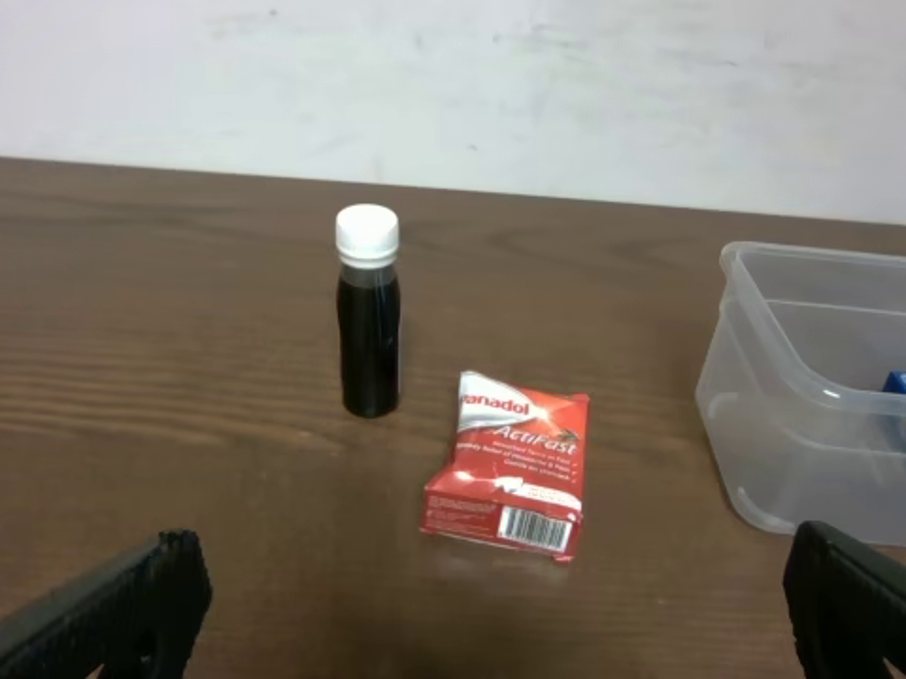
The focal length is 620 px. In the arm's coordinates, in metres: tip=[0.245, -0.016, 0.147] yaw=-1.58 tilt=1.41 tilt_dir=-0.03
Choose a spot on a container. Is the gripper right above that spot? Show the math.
Container: at (761, 434)
Spot straight below the gripper: below the picture
Gap right in the picture ≈ 0.142 m
Gap up in the picture ≈ 0.148 m
Picture right, in the arm's axes = (cos(yaw), sin(yaw)) = (cos(-1.58), sin(-1.58)) = (-0.009, -1.000)
Picture up, in the arm's axes = (-sin(yaw), cos(yaw)) = (1.000, -0.009)
Move = gap right * picture right + gap up * picture up = 0.142 * (-0.009, -1.000) + 0.148 * (1.000, -0.009) = (0.147, -0.143) m
Target = tip + move = (0.245, -0.016) + (0.147, -0.143) = (0.392, -0.159) m
Distance to move = sqrt(0.147^2 + (-0.143)^2) = 0.205 m
Lined up (within 0.02 m)? 0.205 >= 0.02, so no
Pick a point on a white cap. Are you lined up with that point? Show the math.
White cap: at (369, 234)
Spot straight below the gripper: below the picture
Gap right in the picture ≈ -0.048 m
Gap up in the picture ≈ 0.201 m
Picture right, in the arm's axes = (cos(yaw), sin(yaw)) = (cos(-1.58), sin(-1.58)) = (-0.009, -1.000)
Picture up, in the arm's axes = (-sin(yaw), cos(yaw)) = (1.000, -0.009)
Move = gap right * picture right + gap up * picture up = -0.048 * (-0.009, -1.000) + 0.201 * (1.000, -0.009) = (0.201, 0.046) m
Target = tip + move = (0.245, -0.016) + (0.201, 0.046) = (0.446, 0.030) m
Distance to move = sqrt(0.201^2 + 0.046^2) = 0.206 m
Lined up (within 0.02 m)? 0.206 >= 0.02, so no
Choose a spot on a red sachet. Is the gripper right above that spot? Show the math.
Red sachet: at (508, 463)
Spot straight below the gripper: below the picture
Gap right in the picture ≈ 0.026 m
Gap up in the picture ≈ 0.135 m
Picture right, in the arm's axes = (cos(yaw), sin(yaw)) = (cos(-1.58), sin(-1.58)) = (-0.009, -1.000)
Picture up, in the arm's axes = (-sin(yaw), cos(yaw)) = (1.000, -0.009)
Move = gap right * picture right + gap up * picture up = 0.026 * (-0.009, -1.000) + 0.135 * (1.000, -0.009) = (0.135, -0.027) m
Target = tip + move = (0.245, -0.016) + (0.135, -0.027) = (0.380, -0.043) m
Distance to move = sqrt(0.135^2 + (-0.027)^2) = 0.138 m
Lined up (within 0.02 m)? 0.138 >= 0.02, so no
